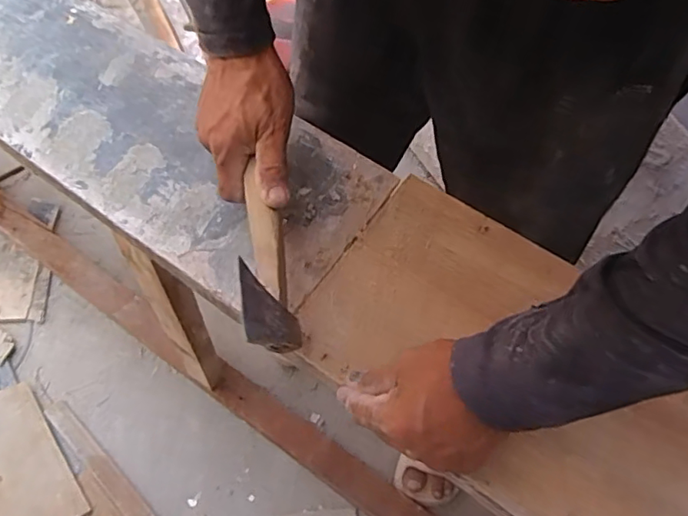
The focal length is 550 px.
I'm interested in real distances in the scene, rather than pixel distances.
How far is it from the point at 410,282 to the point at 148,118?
31.9 cm

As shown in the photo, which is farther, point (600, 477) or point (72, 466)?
point (72, 466)

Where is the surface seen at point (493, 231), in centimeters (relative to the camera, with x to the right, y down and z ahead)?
(14.0, -2.5, 52.0)

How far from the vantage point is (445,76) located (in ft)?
1.620

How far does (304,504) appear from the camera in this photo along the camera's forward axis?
0.967 m

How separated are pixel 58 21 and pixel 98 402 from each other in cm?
70.4

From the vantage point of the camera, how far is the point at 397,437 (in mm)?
369

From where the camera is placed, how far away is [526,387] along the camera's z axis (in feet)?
1.095

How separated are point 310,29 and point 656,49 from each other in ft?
0.993

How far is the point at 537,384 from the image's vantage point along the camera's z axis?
329 millimetres

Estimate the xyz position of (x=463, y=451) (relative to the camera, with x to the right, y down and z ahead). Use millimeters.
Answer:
(82, 133, 379)

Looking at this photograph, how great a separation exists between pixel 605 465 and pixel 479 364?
0.520 ft

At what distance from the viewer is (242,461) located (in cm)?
100.5

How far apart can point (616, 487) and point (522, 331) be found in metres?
0.173

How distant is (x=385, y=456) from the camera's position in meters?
1.010

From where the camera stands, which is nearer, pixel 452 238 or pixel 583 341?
pixel 583 341

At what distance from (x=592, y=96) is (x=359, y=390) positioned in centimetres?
30.6

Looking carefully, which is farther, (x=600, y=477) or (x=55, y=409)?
(x=55, y=409)

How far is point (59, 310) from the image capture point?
43.97 inches

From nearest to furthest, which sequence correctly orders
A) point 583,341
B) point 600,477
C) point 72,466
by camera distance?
point 583,341, point 600,477, point 72,466

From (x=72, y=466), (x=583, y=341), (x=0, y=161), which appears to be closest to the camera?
(x=583, y=341)

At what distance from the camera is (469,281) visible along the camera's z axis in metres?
0.491

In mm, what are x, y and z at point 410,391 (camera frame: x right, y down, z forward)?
(45, 92, 375)
